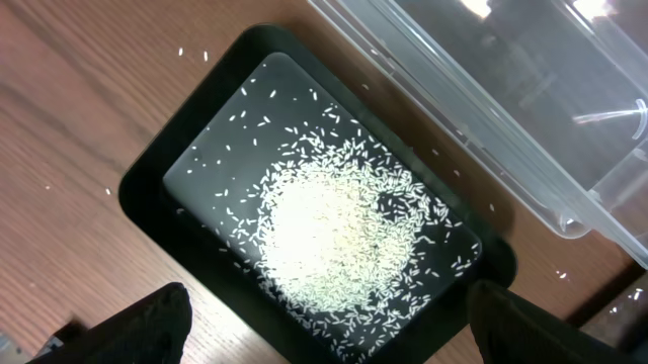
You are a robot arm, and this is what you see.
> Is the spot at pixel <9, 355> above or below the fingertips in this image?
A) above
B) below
B
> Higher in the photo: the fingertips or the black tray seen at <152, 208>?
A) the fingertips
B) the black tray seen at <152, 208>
B
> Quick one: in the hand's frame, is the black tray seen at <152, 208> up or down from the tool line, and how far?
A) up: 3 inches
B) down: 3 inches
B
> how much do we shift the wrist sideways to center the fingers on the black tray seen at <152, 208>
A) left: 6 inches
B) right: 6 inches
A
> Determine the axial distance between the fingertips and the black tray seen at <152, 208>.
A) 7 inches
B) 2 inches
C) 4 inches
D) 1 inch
A
